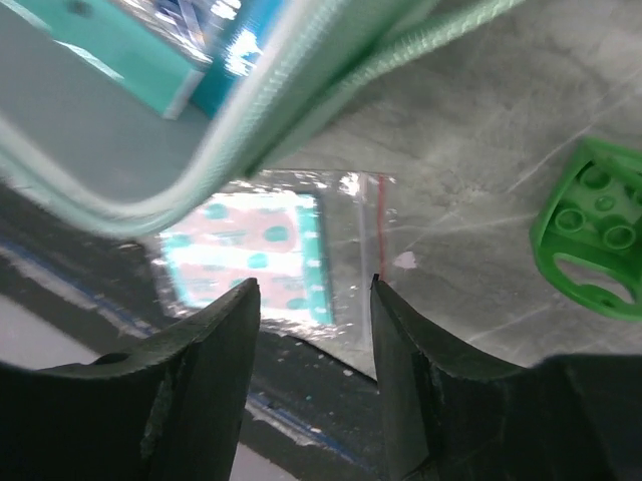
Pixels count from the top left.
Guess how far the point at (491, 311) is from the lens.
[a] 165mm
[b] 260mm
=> a
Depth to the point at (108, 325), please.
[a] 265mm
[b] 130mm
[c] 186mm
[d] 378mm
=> a
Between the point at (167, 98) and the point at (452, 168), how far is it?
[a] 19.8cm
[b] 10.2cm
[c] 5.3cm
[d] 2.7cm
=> b
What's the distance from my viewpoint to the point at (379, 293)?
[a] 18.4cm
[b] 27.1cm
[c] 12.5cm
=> c
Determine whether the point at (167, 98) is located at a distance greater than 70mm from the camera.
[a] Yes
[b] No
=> a
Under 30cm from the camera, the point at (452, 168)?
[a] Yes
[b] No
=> a
